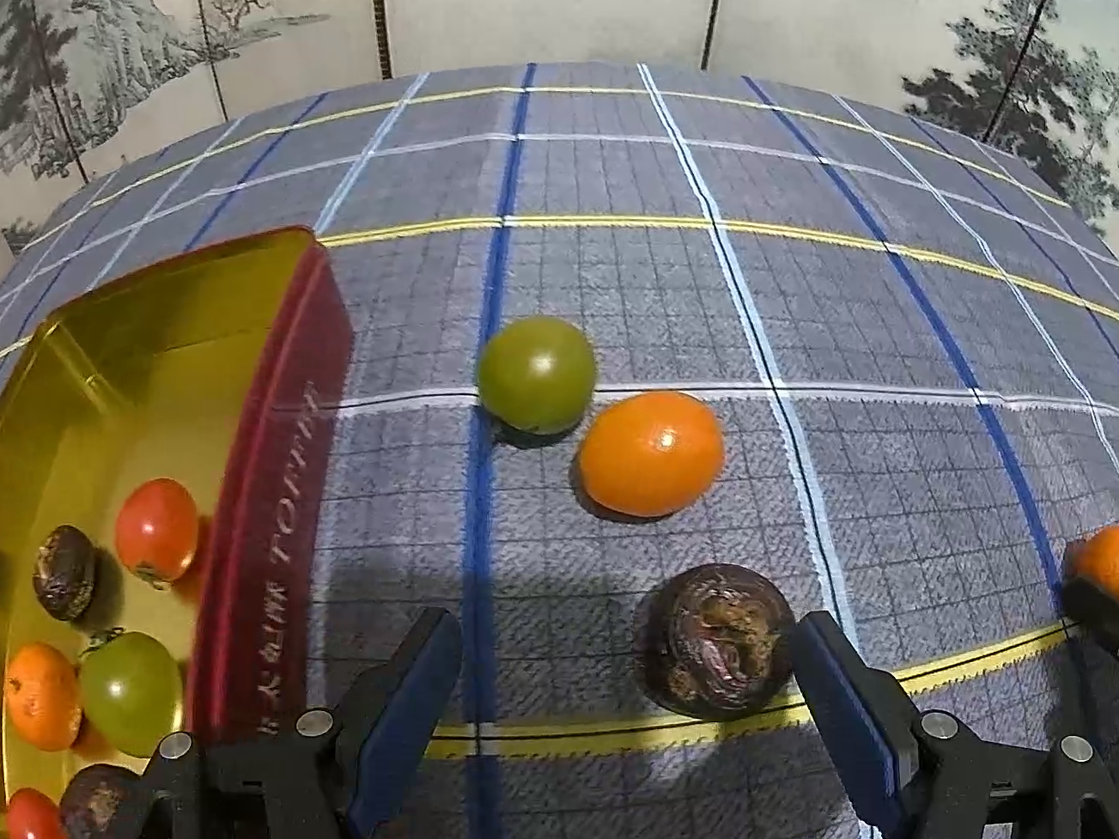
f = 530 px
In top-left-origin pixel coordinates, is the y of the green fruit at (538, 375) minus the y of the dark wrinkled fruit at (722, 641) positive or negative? negative
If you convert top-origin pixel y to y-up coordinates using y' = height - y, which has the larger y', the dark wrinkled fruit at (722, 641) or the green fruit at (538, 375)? the green fruit
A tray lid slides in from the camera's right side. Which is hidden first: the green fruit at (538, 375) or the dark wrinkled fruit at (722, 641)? the dark wrinkled fruit
